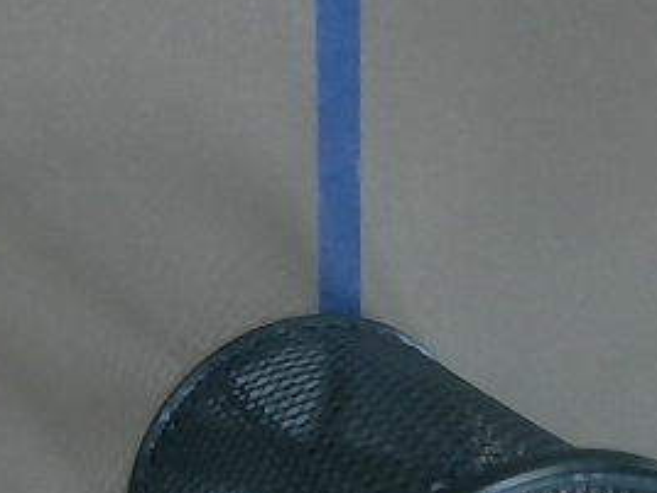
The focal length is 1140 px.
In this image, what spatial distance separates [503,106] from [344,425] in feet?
0.296

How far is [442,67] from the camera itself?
0.251 m

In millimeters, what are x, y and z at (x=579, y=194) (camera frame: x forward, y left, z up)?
(270, -58, 12)

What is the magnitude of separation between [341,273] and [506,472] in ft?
0.278

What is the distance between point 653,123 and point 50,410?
6.06 inches

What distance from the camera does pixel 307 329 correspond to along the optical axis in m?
0.246

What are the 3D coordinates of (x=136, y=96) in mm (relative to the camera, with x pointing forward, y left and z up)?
(225, 39, 30)

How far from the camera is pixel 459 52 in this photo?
252mm

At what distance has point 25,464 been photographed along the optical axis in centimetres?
23.1

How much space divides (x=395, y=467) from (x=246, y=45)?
0.305 feet

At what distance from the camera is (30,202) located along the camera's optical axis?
0.726 feet

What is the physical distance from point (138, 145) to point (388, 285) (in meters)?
0.066

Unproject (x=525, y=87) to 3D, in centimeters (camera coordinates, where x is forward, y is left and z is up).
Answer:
(25.9, -4.4, 3.6)

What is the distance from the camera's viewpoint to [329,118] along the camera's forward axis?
0.242m

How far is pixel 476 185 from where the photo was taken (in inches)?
10.22

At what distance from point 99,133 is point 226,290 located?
0.043 m

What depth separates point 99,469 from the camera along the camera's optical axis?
0.778ft

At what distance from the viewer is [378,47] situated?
0.244m
